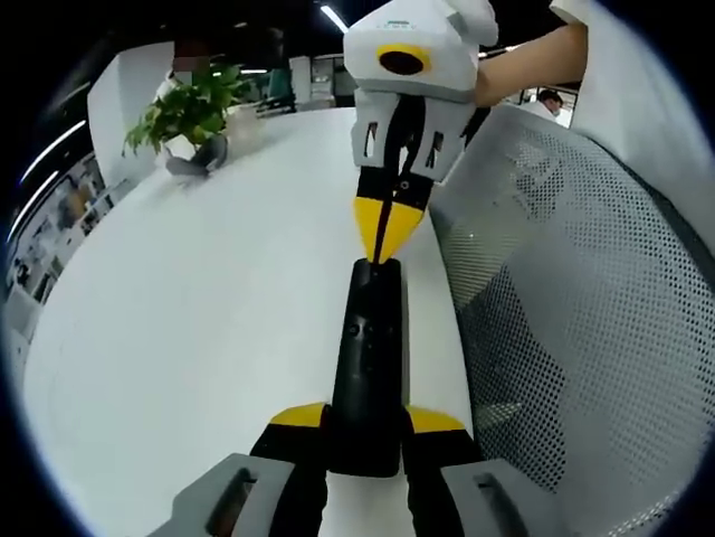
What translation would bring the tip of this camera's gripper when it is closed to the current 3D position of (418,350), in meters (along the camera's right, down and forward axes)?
(0.035, -0.009, 0.025)

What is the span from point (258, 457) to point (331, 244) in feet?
0.630

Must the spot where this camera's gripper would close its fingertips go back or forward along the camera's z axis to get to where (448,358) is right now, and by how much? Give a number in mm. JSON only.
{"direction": "forward", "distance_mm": 21}

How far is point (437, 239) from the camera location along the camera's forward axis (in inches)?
8.89

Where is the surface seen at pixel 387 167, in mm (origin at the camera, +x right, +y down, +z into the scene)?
(12, -82, 147)

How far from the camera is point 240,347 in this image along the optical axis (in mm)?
150

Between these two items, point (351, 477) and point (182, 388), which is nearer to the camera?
point (351, 477)

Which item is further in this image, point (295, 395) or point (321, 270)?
point (321, 270)

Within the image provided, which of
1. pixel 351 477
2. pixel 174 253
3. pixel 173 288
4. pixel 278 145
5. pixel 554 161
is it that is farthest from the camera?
pixel 278 145

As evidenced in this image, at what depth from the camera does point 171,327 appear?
0.513 ft

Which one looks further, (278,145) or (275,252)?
(278,145)

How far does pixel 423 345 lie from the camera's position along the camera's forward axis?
6.00 inches

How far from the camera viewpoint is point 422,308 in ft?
0.565

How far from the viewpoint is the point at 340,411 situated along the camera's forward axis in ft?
0.351

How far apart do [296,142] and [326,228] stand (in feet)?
1.444

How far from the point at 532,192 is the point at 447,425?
0.179 meters

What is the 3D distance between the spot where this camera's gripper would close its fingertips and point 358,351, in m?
0.016

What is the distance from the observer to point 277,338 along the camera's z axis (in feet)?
0.513

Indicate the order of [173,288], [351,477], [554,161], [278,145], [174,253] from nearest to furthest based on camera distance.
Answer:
1. [351,477]
2. [554,161]
3. [173,288]
4. [174,253]
5. [278,145]

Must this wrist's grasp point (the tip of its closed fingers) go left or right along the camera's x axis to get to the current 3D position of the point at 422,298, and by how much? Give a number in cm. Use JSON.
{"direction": "right", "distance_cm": 4.3}

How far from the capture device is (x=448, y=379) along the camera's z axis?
0.445ft

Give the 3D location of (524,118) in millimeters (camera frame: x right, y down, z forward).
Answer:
(143, -156, 140)

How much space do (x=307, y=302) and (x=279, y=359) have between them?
1.97 inches

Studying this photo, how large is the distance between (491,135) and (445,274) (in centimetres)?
15.5

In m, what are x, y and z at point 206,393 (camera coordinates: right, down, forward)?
(-0.114, 0.074, 0.124)

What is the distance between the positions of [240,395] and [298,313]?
0.074 metres

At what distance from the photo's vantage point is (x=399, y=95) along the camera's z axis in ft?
0.395
